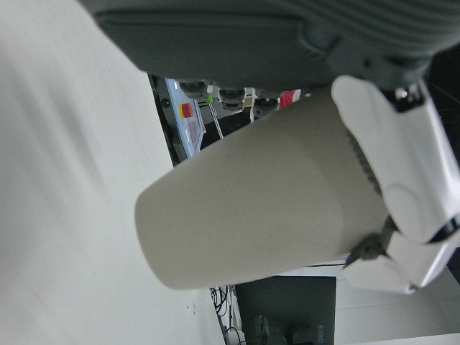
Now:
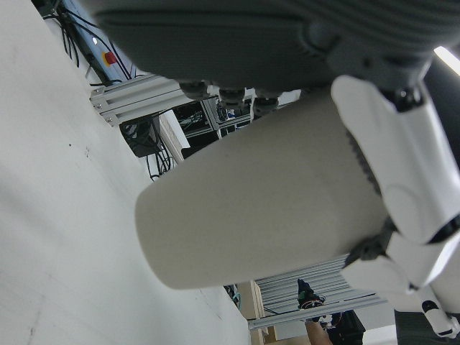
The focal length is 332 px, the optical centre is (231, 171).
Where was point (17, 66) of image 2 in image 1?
hidden
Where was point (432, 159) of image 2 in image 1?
moved
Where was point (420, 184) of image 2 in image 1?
moved
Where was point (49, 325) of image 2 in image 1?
out of view
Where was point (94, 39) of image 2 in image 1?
hidden
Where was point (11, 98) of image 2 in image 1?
hidden
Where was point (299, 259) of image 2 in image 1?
moved
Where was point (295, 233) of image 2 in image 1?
moved
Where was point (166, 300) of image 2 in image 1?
out of view
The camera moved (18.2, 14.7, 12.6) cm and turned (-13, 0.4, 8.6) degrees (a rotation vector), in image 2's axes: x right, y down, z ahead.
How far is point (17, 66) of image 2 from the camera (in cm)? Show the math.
In image 1: hidden, so can't triangulate
Depth by eye ≈ 41.6 cm
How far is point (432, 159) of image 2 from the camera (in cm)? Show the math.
In image 1: it moved, so can't triangulate
Depth by eye ≈ 7.5 cm
